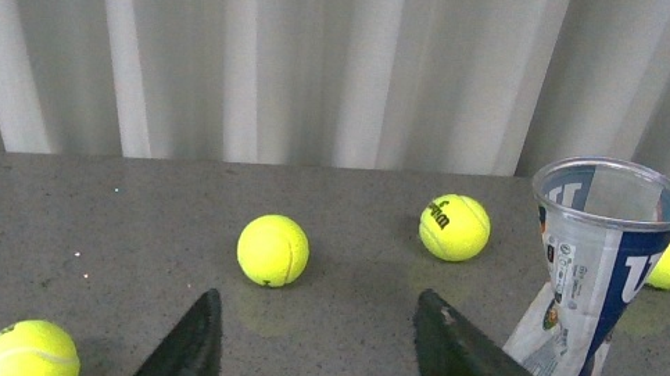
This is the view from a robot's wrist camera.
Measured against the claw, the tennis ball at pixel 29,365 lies left.
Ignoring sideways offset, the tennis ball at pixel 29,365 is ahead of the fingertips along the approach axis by 0.184 m.
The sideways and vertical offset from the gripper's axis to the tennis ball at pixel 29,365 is 0.162 m to the left and 0.211 m down.
